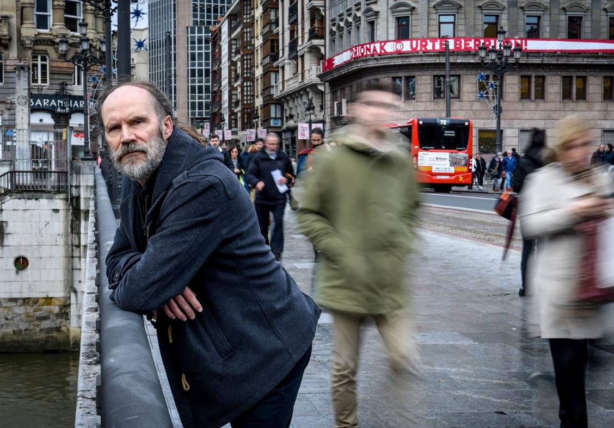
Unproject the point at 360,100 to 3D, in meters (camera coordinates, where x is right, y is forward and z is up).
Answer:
(0.27, 4.61, 0.58)

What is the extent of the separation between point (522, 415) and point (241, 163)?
48.8 ft

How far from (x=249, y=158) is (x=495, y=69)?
1003 inches

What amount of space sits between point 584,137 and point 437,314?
4253 mm

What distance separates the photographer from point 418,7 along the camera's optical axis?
2005 inches

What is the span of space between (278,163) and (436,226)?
7811 millimetres

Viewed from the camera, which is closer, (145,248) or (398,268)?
(145,248)

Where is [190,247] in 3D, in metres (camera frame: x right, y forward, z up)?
(-0.32, 2.51, -0.09)

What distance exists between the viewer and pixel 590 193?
4.57m

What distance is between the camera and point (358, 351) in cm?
463

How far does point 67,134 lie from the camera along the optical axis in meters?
31.5

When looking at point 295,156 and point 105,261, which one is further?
point 295,156

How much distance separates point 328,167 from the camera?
15.0 ft

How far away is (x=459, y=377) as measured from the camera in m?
6.17

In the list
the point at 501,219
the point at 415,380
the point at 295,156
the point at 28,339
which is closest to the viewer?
the point at 415,380

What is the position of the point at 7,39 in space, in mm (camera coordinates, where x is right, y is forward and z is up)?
(-14769, 44461, 8612)

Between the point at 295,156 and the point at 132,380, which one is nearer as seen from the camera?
the point at 132,380

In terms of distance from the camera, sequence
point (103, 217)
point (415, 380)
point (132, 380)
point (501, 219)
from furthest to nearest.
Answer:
1. point (501, 219)
2. point (103, 217)
3. point (415, 380)
4. point (132, 380)

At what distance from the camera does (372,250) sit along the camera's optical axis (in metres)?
4.45

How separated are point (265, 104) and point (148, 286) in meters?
75.6

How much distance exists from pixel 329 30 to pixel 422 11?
1156 centimetres

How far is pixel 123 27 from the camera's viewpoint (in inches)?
425

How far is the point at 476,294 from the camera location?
32.5 feet
